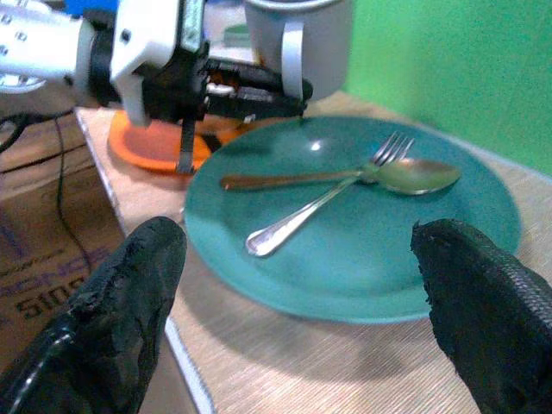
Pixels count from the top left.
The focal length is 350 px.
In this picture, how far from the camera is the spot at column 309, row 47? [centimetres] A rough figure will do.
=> 25
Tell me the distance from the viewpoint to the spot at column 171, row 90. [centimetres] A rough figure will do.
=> 20
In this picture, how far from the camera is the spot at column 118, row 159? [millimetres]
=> 349
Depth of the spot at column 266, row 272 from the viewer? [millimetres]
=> 214
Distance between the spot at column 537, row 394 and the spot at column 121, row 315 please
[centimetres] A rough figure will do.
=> 7
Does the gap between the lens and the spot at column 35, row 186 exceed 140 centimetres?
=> no
